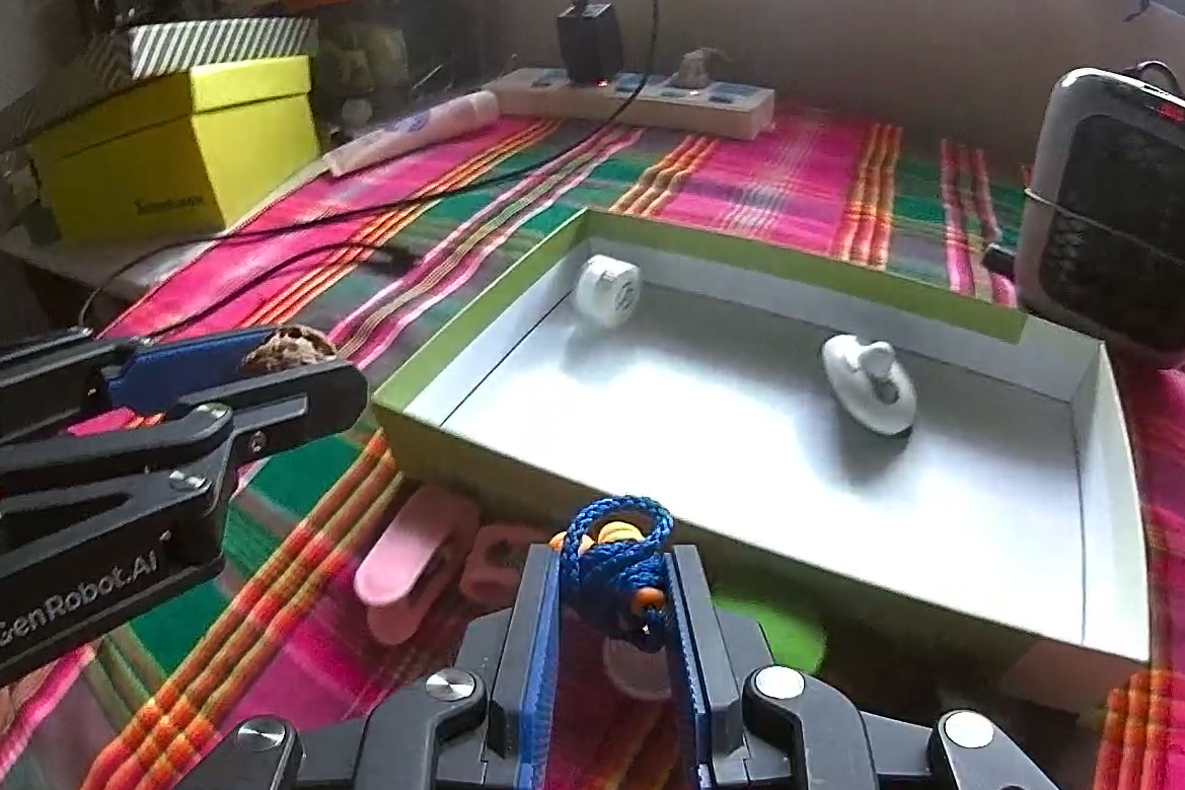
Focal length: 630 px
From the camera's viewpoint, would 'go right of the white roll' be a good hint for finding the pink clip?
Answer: No.
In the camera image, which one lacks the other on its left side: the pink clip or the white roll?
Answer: The pink clip.
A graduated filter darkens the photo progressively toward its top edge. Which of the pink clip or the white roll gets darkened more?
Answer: The white roll.
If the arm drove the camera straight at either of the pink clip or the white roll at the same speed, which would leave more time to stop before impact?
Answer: The white roll.
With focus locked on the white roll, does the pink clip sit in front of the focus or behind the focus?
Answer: In front of the focus.
